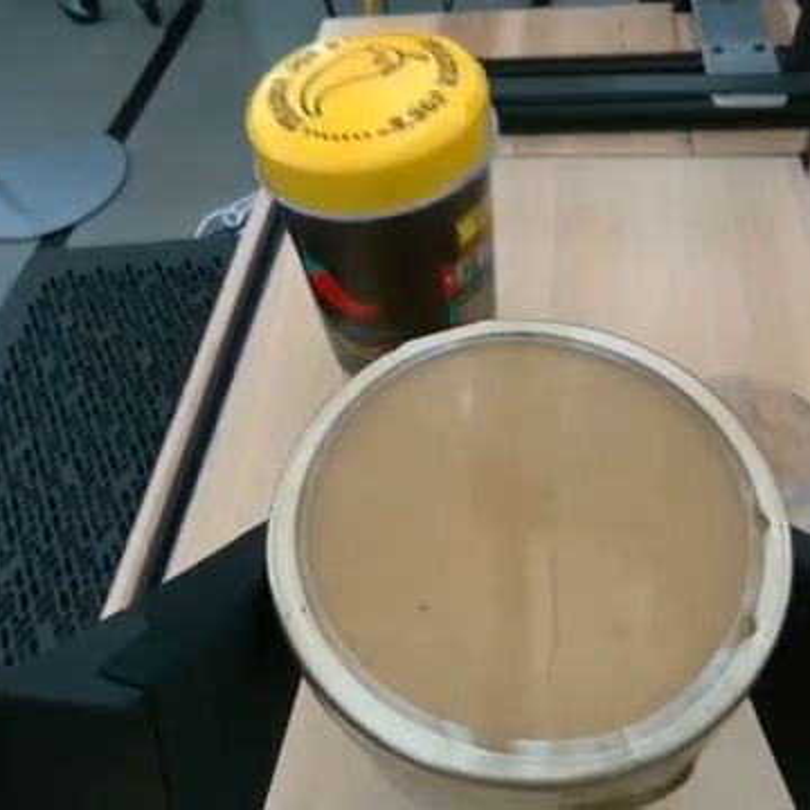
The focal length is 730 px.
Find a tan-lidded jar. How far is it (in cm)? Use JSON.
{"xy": [529, 541], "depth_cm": 8.4}
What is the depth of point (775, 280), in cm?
24.5
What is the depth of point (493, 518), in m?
0.09
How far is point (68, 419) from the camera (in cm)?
61.3
